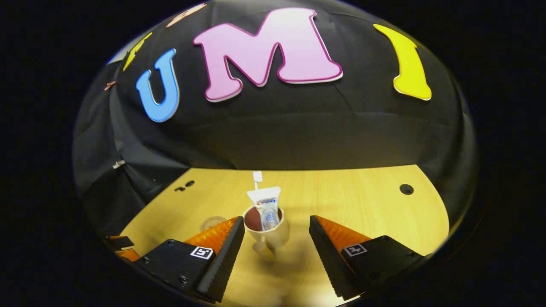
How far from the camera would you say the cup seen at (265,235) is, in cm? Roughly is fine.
19
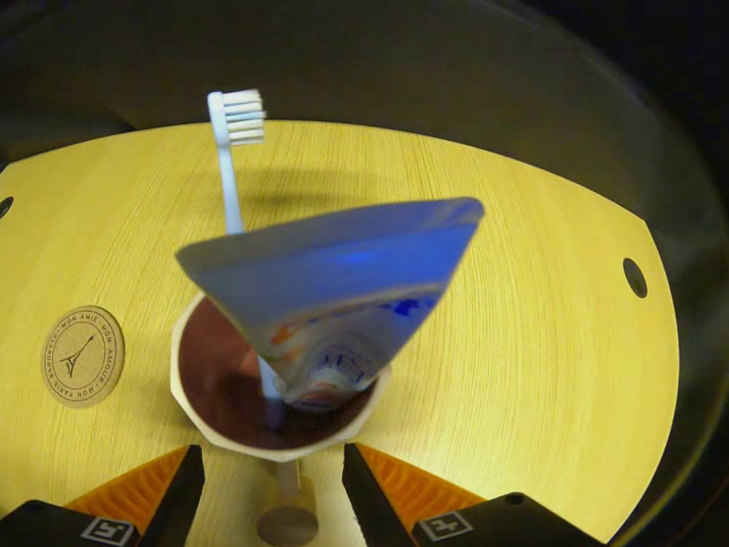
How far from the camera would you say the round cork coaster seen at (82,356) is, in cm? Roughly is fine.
16
